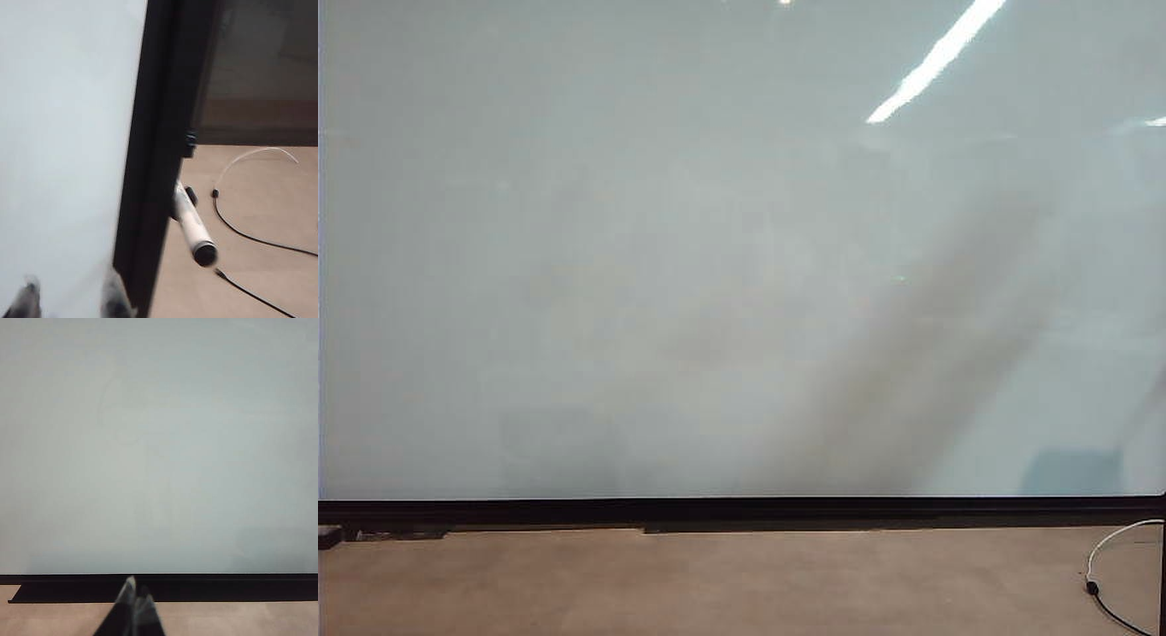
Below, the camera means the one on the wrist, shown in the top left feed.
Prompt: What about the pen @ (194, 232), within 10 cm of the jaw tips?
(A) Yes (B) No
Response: B

